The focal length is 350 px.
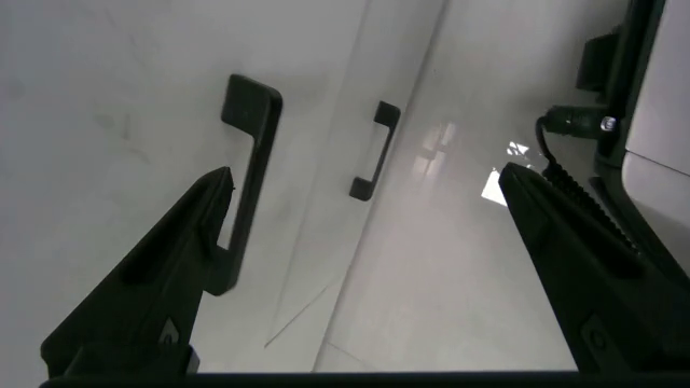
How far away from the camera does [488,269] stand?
1.705ft

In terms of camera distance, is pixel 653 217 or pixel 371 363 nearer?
pixel 653 217

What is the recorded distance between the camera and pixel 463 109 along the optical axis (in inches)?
19.42

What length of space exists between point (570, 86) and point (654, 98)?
20.2 cm

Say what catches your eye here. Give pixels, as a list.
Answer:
- black drawer handle (254, 181)

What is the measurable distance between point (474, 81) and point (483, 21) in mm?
77

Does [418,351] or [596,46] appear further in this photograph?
[418,351]

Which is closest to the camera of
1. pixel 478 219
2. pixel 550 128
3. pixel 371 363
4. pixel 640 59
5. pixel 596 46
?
pixel 640 59

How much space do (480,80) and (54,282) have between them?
499 mm

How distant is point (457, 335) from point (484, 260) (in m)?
0.135

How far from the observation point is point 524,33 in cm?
45.1

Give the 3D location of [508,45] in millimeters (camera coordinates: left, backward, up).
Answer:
(-212, -460, 201)

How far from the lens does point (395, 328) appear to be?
597mm

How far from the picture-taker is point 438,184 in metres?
0.524

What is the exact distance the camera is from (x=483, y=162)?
496 mm

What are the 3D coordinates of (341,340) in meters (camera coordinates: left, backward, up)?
(0.009, -0.644, -0.259)

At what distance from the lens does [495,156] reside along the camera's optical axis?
0.490 meters

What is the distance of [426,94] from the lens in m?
0.503
